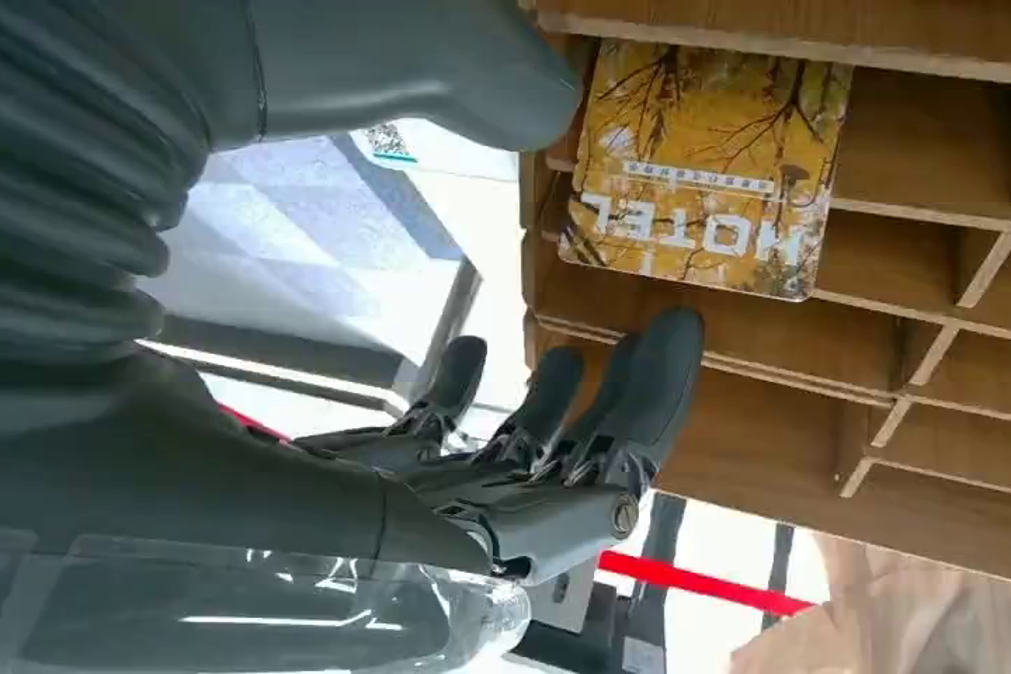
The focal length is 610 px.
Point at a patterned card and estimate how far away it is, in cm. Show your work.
Pixel: (701, 188)
Endpoints: (580, 142), (829, 185)
Apparent size = sqrt((829 - 580)**2 + (185 - 142)**2) = 253 px
True size ~ 5.2 cm
Distance from the camera = focal length * true size / apparent size = 610 * 5.2 / 253 = 12.5 cm
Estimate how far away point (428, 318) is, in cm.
266.9
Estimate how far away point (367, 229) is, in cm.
205.2
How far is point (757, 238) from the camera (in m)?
0.123
